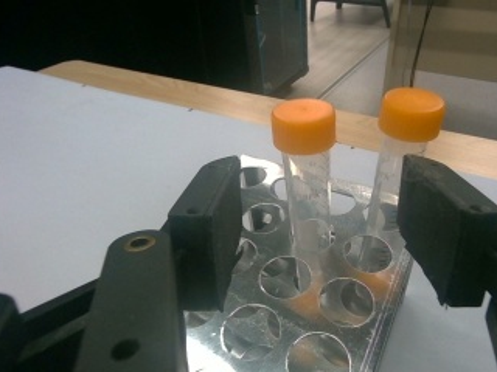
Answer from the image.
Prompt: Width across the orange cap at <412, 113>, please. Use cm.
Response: 2.0 centimeters.

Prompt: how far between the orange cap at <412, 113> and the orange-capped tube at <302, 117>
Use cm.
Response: 3.6 centimeters.

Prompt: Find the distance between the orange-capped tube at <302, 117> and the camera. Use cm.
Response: 10.5 centimeters.

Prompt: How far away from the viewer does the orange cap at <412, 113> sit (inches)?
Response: 4.3 inches.

